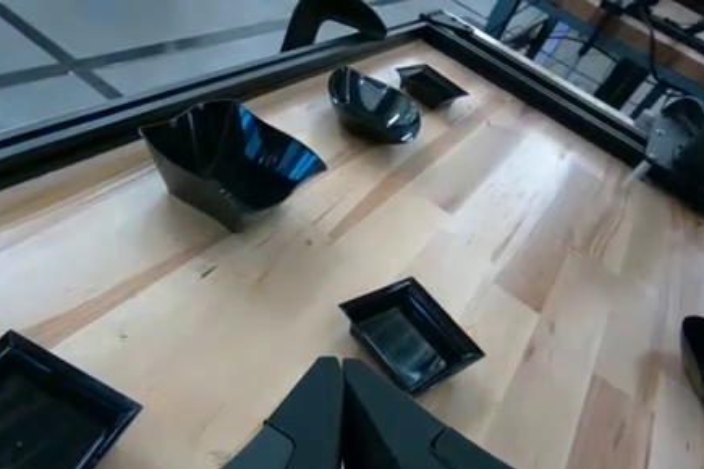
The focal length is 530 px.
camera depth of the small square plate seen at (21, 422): 19.2 centimeters
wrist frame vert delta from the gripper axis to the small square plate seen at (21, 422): down 5.4 centimeters
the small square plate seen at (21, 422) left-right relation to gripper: left
